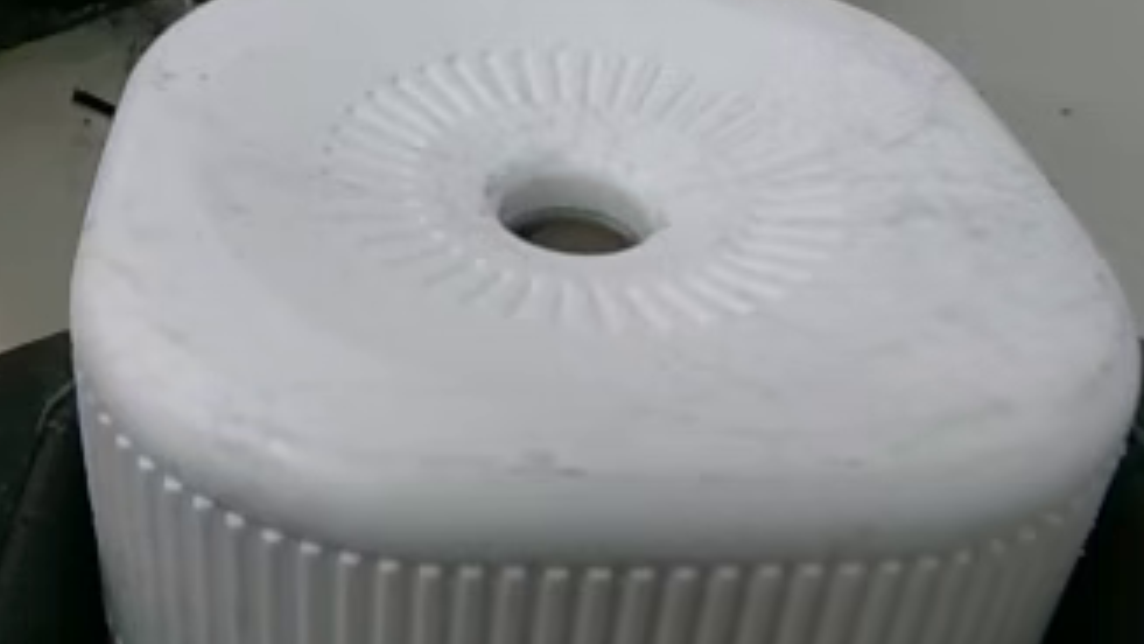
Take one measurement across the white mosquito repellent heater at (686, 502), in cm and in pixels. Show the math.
True size ~ 5.1 cm
Edge pixels: (89, 502), (1103, 502)
Size in the image = 1103 - 89 = 1014 px
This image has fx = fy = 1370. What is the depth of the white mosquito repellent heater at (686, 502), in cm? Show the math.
Depth = focal length * true size / size in the image = 1370 * 5.1 / 1014 = 6.9 cm
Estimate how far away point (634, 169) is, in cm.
8.2
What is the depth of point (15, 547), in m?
0.069
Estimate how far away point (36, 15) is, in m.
0.122
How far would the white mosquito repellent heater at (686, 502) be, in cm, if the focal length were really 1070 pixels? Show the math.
Depth = focal length * true size / size in the image = 1070 * 5.1 / 1014 = 5.4 cm
